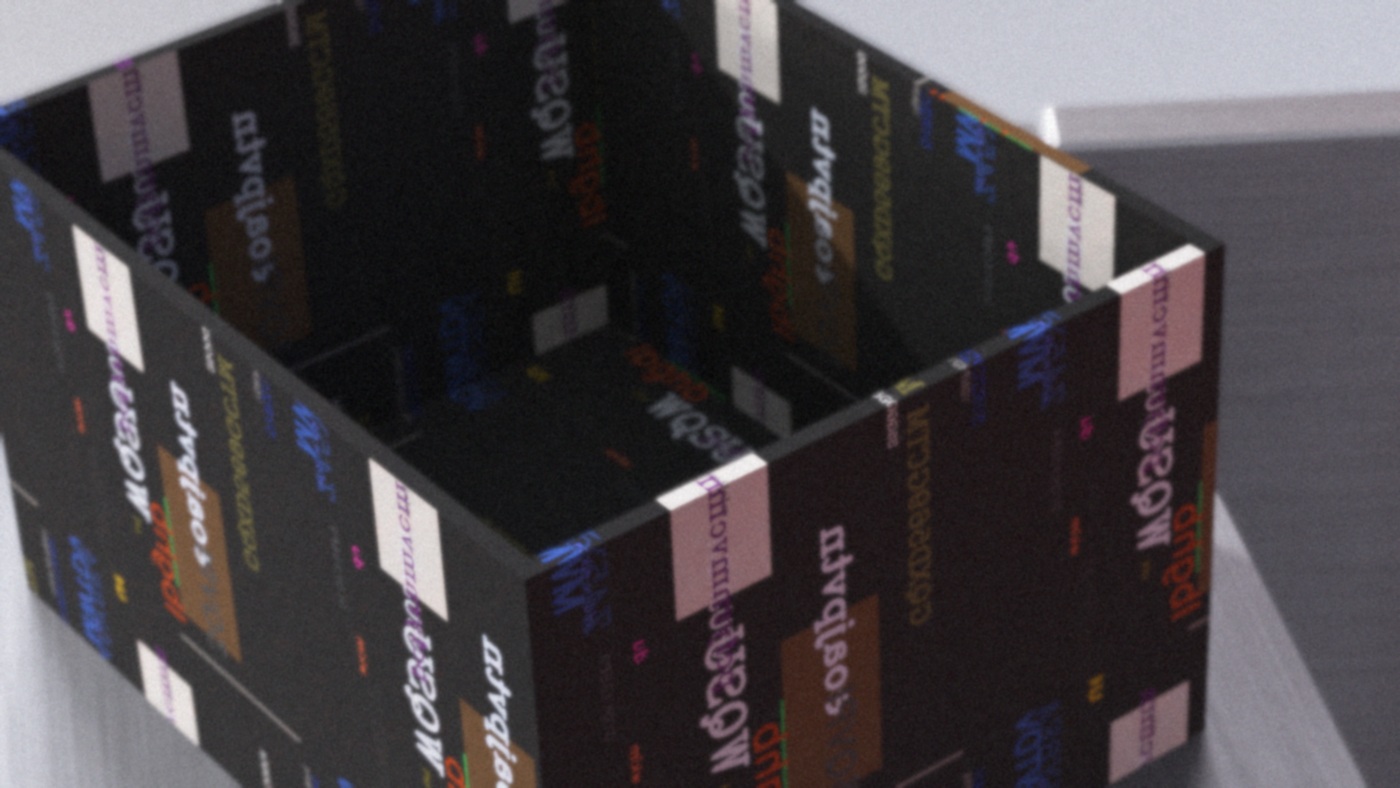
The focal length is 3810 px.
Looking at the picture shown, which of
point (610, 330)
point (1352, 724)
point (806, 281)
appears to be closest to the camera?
point (806, 281)

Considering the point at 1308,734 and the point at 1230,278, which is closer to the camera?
the point at 1308,734

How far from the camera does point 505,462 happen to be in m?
0.55

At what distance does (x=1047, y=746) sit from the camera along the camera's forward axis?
0.48m

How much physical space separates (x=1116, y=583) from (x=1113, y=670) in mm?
14

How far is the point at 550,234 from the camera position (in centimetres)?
56.3

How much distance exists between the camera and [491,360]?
1.858ft

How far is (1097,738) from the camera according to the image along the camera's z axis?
482 mm

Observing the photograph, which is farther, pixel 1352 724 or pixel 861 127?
pixel 1352 724

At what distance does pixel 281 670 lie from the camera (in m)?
0.47

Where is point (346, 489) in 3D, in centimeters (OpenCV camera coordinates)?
(-4.0, 1.1, 43.3)

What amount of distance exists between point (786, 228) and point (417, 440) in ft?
0.22

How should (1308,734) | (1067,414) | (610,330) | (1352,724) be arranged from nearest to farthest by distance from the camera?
(1067,414) < (1308,734) < (610,330) < (1352,724)

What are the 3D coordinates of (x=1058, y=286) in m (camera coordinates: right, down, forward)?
(0.045, -0.014, 0.481)

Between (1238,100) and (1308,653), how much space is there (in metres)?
0.11

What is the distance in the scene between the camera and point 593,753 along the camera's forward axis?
16.69 inches

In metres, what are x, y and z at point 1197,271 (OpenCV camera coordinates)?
(0.059, -0.015, 0.454)

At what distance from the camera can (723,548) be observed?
42.3 cm

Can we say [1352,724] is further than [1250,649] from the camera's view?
Yes

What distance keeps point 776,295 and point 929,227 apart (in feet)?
0.14

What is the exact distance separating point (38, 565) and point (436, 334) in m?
0.07

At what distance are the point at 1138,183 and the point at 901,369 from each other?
0.398ft

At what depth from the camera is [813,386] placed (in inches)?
21.20
